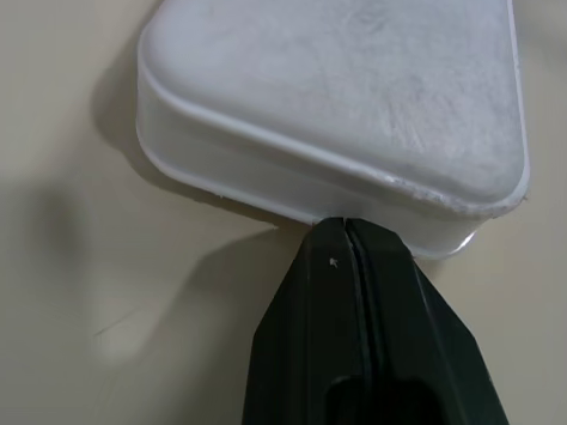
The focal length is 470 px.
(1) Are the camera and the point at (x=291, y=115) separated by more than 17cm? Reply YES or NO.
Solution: NO
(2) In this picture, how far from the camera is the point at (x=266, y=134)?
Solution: approximately 8.4cm
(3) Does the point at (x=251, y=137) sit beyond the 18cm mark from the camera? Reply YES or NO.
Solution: NO
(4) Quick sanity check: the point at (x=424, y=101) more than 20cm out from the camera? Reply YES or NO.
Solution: NO
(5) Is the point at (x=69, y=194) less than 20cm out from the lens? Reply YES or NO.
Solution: YES
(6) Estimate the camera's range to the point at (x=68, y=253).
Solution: approximately 9.7cm
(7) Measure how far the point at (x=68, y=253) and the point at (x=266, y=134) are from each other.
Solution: approximately 4.8cm
